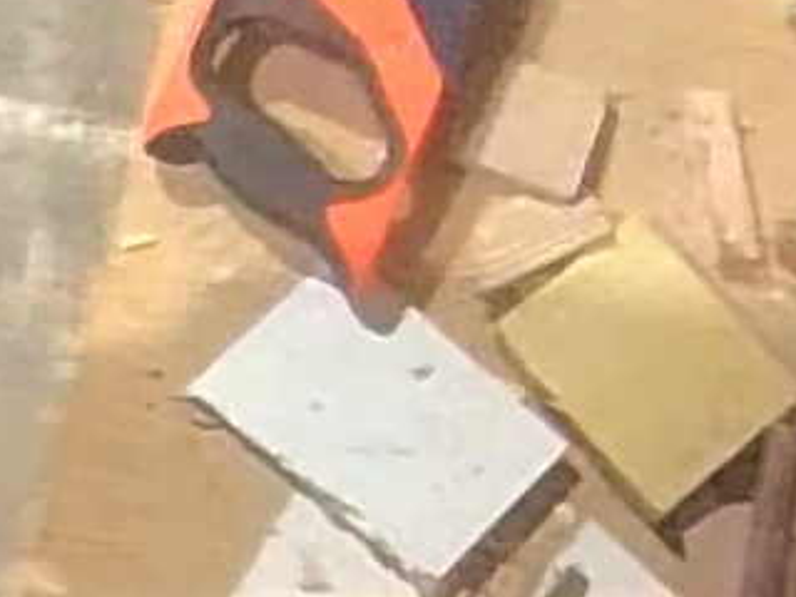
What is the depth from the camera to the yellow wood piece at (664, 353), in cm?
69.3
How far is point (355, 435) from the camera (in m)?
0.69
